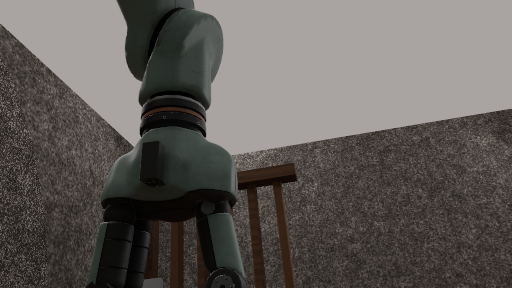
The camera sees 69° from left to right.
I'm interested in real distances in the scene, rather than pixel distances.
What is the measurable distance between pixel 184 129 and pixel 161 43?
0.283 feet

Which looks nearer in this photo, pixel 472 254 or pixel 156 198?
pixel 156 198

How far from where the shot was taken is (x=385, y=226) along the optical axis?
3.08m

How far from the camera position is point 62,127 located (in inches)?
92.82

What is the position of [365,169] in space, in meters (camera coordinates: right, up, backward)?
(0.977, -0.228, -3.329)

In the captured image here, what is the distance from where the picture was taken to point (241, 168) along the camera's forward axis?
3.56 metres

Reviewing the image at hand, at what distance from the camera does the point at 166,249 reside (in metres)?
3.34

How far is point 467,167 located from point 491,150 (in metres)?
0.27

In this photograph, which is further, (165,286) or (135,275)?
(165,286)

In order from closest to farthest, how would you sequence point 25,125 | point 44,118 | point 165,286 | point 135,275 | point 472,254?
point 135,275 → point 25,125 → point 44,118 → point 472,254 → point 165,286

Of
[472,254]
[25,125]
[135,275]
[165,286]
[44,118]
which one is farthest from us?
[165,286]

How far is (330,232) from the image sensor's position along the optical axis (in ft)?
10.31

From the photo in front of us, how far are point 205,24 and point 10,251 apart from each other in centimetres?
194.4

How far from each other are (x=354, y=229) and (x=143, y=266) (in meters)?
3.02

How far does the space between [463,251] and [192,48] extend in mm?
3178

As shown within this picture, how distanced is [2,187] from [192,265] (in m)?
1.78

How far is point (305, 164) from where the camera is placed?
345.7 centimetres

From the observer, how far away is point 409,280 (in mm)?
2873

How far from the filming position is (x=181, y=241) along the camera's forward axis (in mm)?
2236

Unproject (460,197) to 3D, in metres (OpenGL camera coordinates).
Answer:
(1.685, -0.441, -3.074)

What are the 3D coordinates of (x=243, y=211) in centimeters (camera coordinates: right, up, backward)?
(-11.3, -60.9, -336.5)

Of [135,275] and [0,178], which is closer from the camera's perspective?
[135,275]

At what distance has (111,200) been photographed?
291mm
